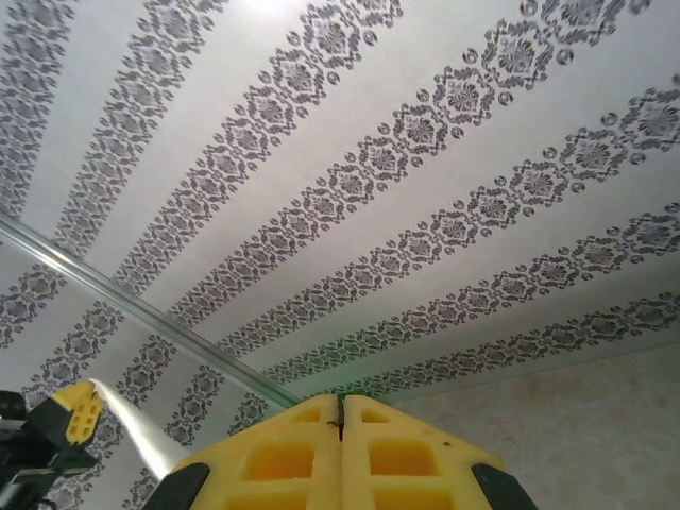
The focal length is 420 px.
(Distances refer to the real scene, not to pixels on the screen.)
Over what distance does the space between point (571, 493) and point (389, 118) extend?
55.0cm

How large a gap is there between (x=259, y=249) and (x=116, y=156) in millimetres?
255

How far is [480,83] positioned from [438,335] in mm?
441

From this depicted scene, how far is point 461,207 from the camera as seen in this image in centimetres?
52.1

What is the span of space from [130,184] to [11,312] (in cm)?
37.9

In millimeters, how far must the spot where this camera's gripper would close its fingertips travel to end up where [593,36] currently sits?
410

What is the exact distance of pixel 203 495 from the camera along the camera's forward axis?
56mm

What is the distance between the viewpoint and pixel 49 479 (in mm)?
447

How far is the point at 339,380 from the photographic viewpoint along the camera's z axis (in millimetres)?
954

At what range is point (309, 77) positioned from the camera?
0.452m

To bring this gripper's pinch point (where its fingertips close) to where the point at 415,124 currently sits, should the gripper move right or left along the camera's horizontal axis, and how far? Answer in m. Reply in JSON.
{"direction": "right", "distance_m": 0.083}

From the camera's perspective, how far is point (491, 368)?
75.0cm

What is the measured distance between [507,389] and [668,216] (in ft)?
1.334

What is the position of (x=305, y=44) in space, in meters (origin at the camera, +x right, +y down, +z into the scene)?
(-0.036, -0.222, 0.428)

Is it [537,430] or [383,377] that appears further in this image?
[383,377]

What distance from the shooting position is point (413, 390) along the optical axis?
88.9 cm

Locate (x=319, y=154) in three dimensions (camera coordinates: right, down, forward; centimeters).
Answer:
(-2.6, -13.1, 52.3)

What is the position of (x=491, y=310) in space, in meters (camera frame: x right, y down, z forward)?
(0.233, 0.079, 0.642)

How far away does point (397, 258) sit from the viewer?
24.38 inches

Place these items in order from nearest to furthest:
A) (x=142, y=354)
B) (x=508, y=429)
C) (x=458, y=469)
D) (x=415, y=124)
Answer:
(x=458, y=469) → (x=415, y=124) → (x=508, y=429) → (x=142, y=354)

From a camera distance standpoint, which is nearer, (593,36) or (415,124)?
(593,36)

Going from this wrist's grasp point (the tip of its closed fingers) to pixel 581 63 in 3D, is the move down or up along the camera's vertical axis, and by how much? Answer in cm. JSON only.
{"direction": "up", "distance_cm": 21.2}

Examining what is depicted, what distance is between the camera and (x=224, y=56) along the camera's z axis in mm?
462

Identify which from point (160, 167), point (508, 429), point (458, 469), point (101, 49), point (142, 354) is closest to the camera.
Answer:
point (458, 469)

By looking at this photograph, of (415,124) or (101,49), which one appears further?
(101,49)

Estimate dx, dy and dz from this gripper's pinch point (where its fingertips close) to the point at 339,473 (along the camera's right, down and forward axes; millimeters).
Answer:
(-1, -4, -32)

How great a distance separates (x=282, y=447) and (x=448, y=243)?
0.527 meters
